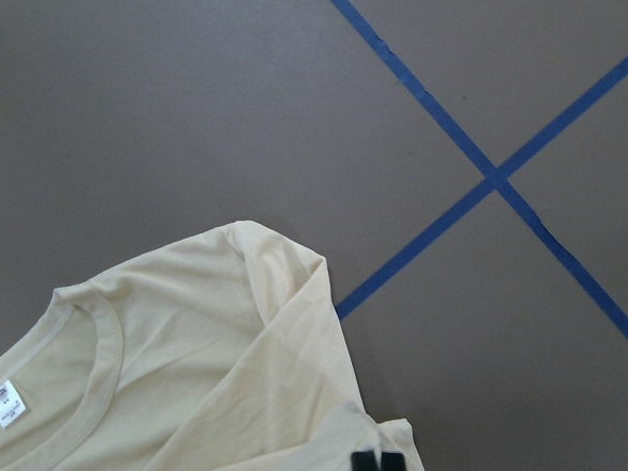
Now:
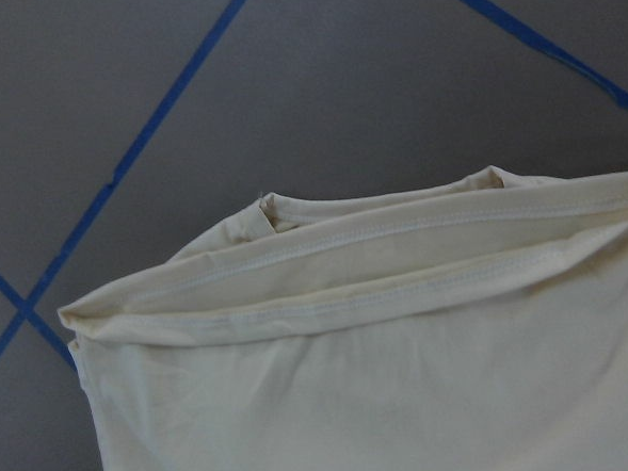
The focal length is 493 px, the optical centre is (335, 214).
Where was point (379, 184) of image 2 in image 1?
out of view
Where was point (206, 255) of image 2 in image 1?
out of view
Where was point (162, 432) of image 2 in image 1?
out of view
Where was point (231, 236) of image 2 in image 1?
out of view
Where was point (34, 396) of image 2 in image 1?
out of view
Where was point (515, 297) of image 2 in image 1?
out of view
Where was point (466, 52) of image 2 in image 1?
[621, 389]
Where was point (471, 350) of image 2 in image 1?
out of view
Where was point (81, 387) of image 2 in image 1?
out of view
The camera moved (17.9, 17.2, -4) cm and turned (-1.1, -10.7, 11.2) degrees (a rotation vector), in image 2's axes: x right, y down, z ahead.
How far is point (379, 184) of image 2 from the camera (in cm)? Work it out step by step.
Same point in image 1: out of view, so can't triangulate
Depth ~ 33.5 cm
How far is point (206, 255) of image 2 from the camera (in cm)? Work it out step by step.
Same point in image 1: out of view, so can't triangulate
Depth ~ 35.9 cm
